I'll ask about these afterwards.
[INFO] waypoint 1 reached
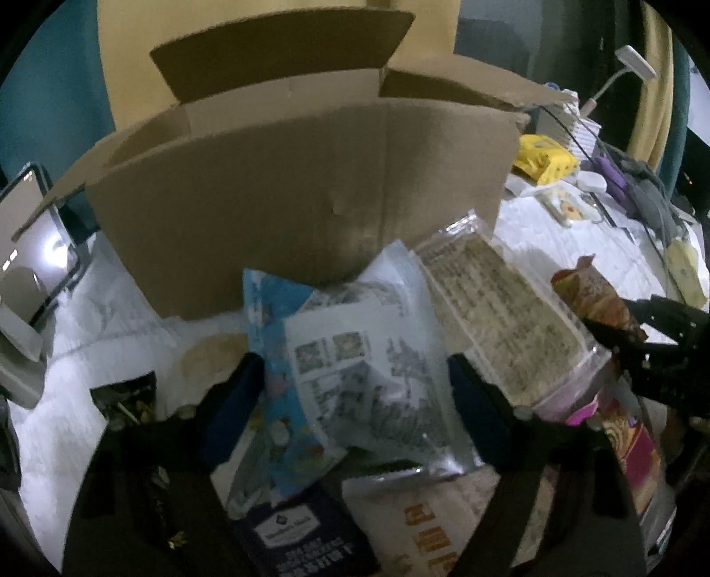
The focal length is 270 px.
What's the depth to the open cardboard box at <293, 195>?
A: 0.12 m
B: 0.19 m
A
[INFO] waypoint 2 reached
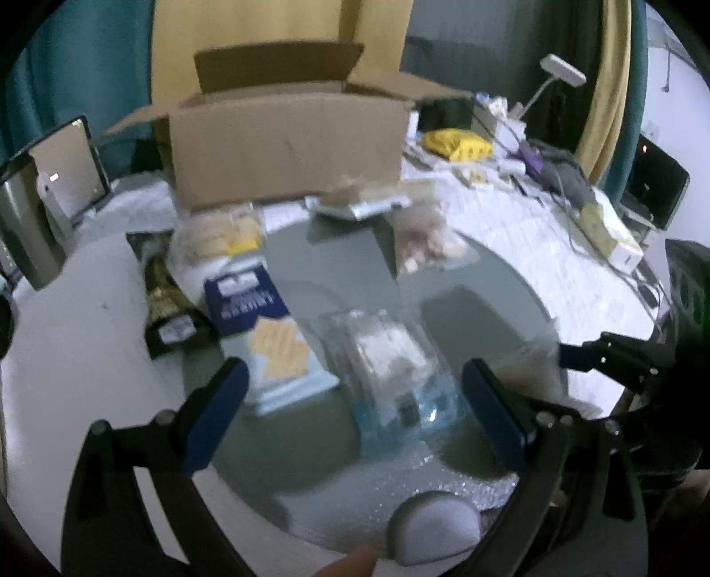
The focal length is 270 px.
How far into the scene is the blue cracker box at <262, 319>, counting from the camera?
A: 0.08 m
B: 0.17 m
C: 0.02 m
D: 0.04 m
B
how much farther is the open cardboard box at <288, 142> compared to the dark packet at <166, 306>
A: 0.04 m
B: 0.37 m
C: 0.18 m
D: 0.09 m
D
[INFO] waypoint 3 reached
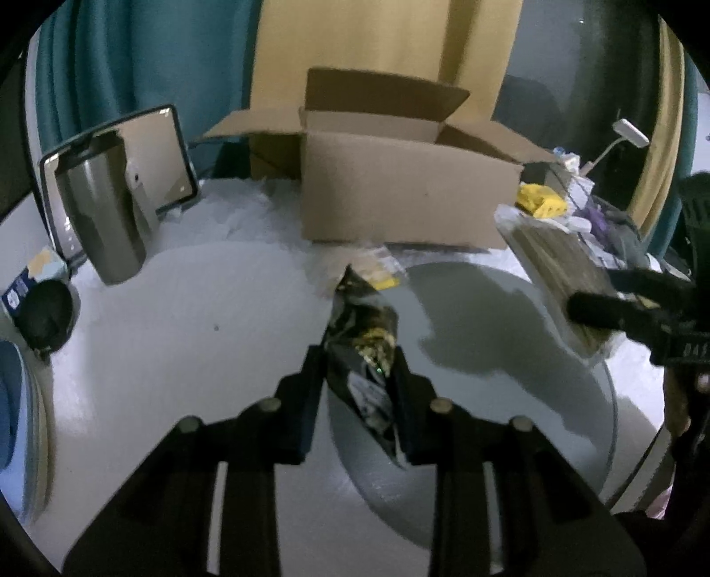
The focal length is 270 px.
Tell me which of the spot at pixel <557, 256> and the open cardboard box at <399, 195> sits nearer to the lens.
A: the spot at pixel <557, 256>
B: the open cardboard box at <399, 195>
A
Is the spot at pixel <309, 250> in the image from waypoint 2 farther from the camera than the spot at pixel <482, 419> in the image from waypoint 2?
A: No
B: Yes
B
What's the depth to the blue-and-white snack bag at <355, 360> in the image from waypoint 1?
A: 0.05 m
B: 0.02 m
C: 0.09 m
C
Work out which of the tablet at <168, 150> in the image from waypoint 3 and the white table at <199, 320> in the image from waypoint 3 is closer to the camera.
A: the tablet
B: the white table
B
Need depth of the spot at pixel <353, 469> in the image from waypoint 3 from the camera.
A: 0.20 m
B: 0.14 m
B
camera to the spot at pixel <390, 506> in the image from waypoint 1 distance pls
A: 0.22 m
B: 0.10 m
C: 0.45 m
B
